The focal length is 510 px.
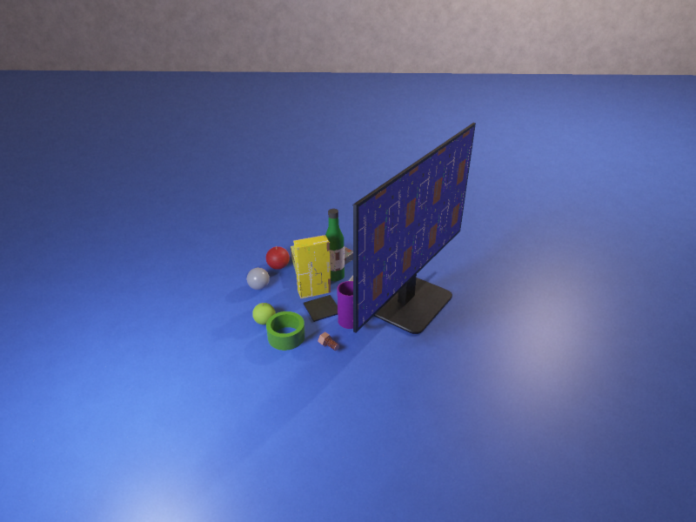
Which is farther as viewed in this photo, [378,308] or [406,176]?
[378,308]

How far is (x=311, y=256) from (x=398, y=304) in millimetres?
283

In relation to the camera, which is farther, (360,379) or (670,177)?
(670,177)

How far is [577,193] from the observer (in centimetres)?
201.4

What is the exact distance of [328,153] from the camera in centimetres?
235.5

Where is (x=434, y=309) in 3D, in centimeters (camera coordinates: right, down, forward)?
(24.5, 13.7, 143.2)

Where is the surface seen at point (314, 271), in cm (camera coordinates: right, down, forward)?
(-9.6, 3.1, 144.9)

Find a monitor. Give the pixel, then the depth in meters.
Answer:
[409,237], 1.282 meters

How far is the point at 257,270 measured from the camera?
149.5 cm

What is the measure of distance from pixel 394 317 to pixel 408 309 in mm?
53

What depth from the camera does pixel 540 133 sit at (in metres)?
2.54

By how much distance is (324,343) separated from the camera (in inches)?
51.78

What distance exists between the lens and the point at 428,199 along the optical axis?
1301mm

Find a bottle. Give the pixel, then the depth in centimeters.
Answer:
(336, 246), 148.4 centimeters

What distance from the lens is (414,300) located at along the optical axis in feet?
4.80

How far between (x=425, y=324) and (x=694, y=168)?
5.363ft

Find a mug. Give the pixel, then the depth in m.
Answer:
[345, 304], 1.335 m

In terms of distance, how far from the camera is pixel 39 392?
3.965 ft

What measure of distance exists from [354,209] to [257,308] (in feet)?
1.62

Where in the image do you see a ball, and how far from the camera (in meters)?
[257, 278], 1.483 meters

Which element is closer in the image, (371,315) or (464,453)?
(464,453)
